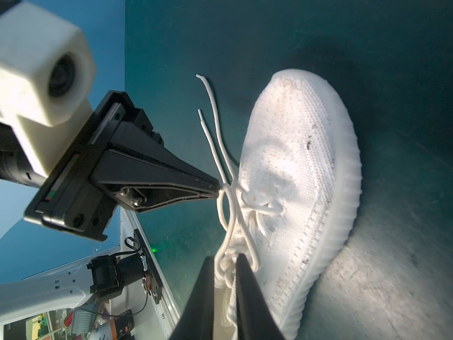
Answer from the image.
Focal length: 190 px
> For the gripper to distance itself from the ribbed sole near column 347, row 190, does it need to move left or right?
Left.
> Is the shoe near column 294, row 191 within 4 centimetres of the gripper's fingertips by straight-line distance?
No.
